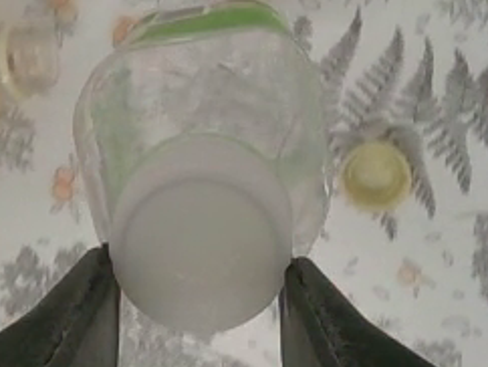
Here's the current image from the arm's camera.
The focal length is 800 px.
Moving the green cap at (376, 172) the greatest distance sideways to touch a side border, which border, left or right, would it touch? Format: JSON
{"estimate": "left"}
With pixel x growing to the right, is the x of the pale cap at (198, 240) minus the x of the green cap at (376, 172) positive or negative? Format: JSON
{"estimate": "negative"}
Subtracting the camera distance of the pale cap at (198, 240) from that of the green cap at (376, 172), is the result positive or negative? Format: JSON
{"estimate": "positive"}
